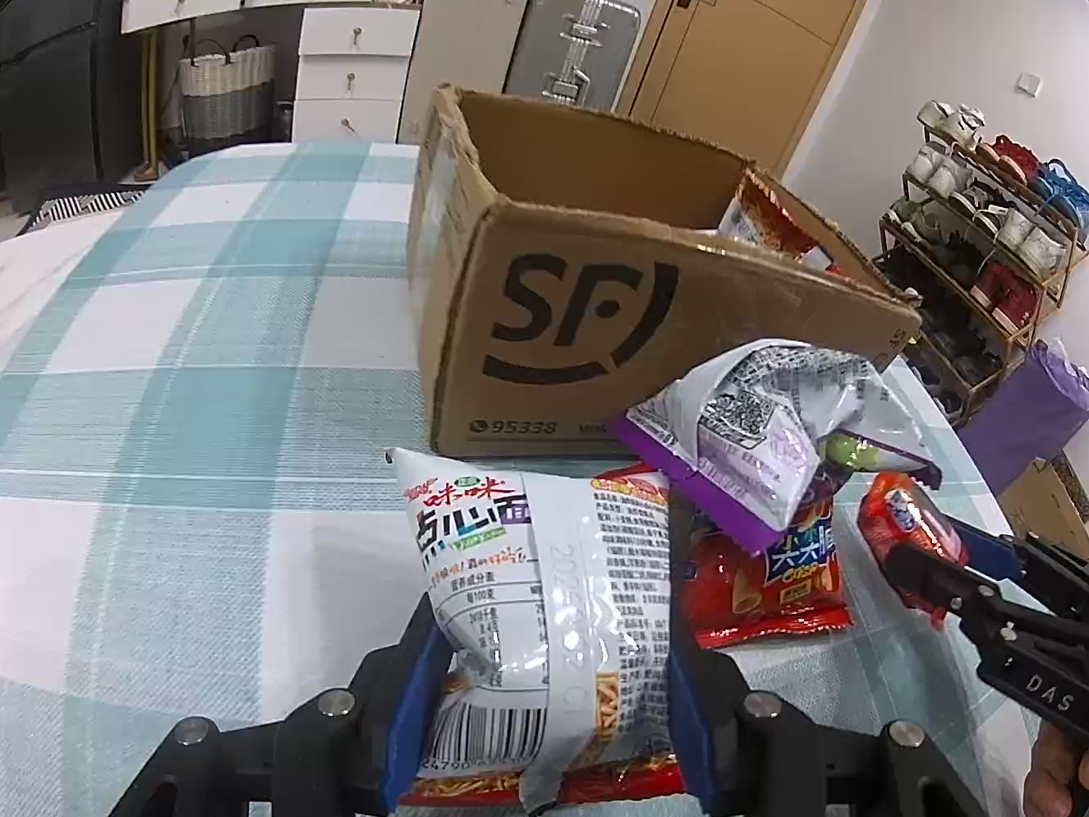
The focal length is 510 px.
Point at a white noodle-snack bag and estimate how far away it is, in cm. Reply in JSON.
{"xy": [548, 574], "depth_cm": 9.6}
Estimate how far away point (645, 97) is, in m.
1.666
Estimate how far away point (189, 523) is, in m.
0.140
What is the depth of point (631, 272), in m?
0.130
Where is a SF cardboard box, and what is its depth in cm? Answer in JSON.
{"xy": [571, 270], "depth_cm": 12.6}
